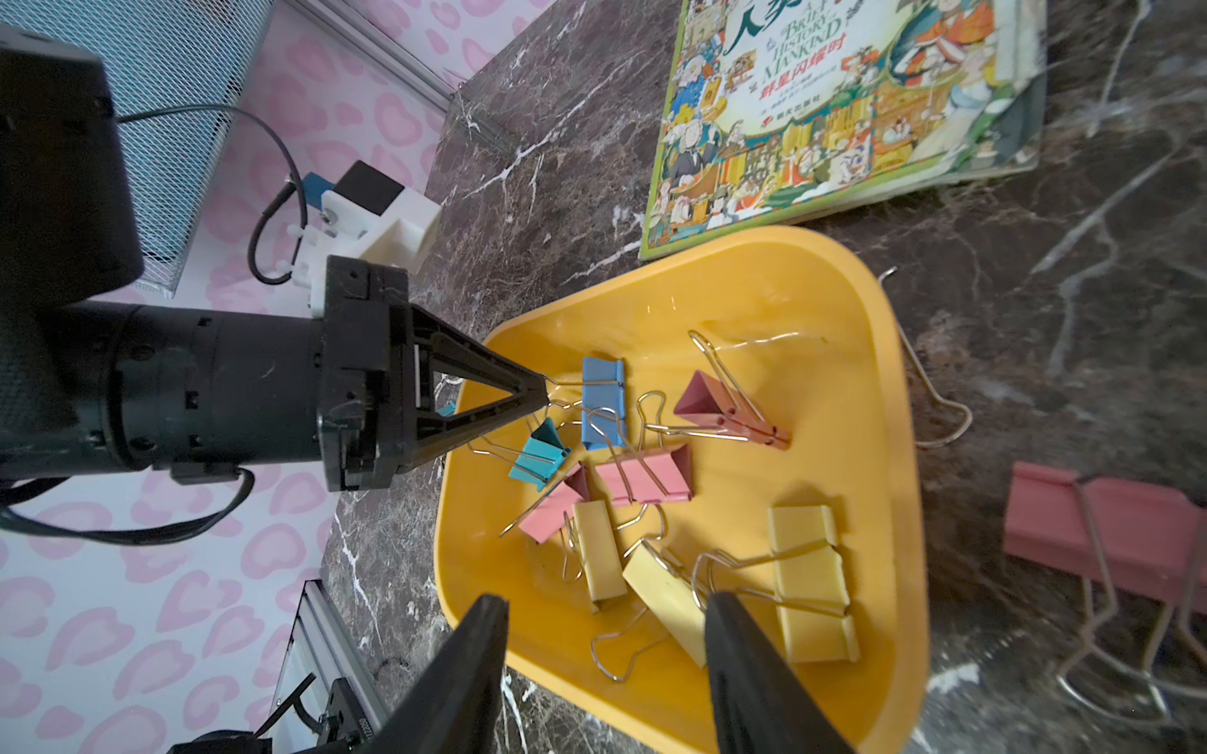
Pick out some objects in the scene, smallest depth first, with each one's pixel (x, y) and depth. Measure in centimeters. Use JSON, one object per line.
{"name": "yellow plastic tray", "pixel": [803, 325], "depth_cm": 19.1}
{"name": "pink binder clip", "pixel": [660, 475], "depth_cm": 21.7}
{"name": "blue binder clip", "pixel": [603, 380], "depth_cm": 25.7}
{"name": "pink binder clip", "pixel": [550, 514], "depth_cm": 26.0}
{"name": "blue binder clip", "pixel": [543, 453], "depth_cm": 27.8}
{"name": "teal binder clip", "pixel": [536, 464], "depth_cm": 28.1}

